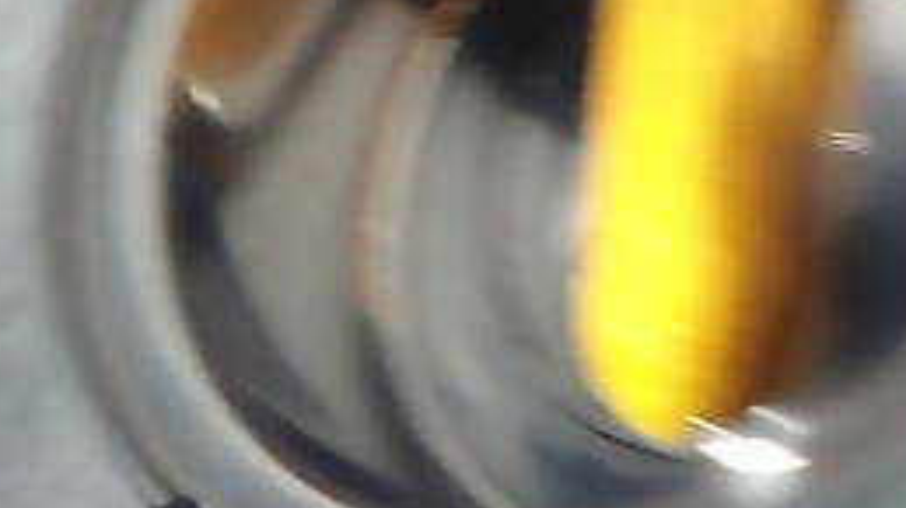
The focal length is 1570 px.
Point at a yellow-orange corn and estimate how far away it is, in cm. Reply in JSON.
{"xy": [708, 134], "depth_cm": 31.2}
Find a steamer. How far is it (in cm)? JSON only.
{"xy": [159, 99], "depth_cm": 32.4}
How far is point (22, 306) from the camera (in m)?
0.52
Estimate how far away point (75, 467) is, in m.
0.48
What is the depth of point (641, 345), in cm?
30.7
